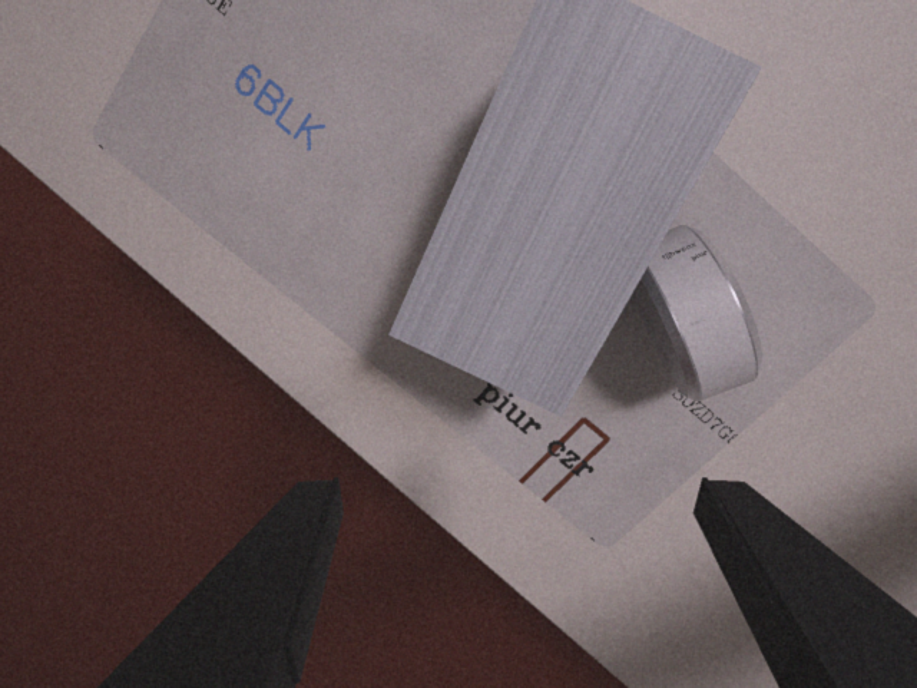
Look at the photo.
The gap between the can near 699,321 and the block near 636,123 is 0.6cm.
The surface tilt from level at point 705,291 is 26°.
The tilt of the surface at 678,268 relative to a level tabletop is 47°.
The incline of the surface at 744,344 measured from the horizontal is 13°.
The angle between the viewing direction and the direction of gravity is 17°.
